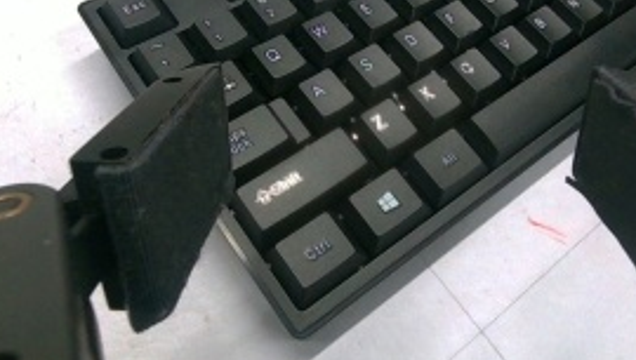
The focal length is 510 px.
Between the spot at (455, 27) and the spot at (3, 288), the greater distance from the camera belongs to the spot at (455, 27).
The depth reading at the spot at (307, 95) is 6.1 in.
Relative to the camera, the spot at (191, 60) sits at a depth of 6.3 in.
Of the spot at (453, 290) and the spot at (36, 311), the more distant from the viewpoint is the spot at (453, 290).
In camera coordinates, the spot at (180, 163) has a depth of 3.6 in.
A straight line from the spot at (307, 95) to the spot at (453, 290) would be 2.9 in long.
